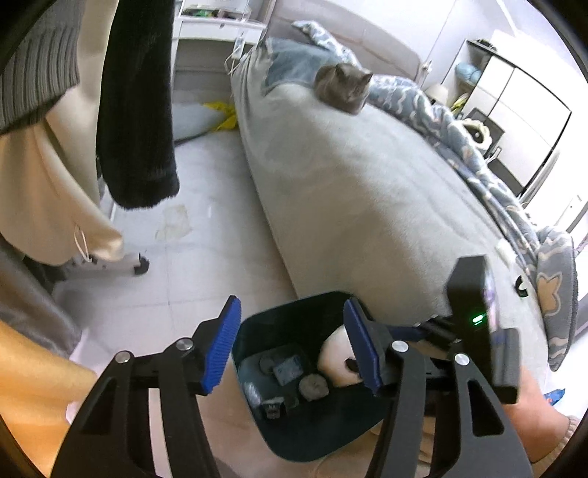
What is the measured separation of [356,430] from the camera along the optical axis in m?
0.231

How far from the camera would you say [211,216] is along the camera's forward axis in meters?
0.736

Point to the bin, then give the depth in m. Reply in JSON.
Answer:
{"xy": [312, 299], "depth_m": 0.328}

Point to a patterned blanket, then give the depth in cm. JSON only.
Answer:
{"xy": [459, 140], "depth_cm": 63.2}

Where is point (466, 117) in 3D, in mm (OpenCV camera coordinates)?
(1783, -1287, 1503)

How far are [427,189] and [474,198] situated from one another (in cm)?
35.3

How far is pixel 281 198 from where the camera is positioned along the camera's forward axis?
587 millimetres

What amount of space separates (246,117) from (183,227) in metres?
0.542

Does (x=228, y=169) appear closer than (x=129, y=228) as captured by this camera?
No

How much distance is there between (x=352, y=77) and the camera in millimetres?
450

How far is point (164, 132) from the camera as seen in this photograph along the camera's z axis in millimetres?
270

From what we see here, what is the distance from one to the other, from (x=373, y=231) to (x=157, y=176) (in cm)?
35.3

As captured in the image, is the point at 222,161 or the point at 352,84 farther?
the point at 222,161

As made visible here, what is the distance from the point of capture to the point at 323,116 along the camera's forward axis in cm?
49.5

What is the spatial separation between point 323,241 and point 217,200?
511 millimetres

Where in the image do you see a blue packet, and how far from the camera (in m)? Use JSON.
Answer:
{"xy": [289, 370], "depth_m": 0.477}

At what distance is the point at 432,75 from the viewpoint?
157.9 centimetres

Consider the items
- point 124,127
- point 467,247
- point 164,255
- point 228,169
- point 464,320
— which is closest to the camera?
point 464,320

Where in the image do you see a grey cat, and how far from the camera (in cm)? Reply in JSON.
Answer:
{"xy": [344, 90], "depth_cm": 48.4}

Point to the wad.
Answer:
(333, 355)

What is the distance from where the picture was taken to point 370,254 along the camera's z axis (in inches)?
13.20

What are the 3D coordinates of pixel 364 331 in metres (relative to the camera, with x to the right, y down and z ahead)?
(0.030, 0.037, 0.086)
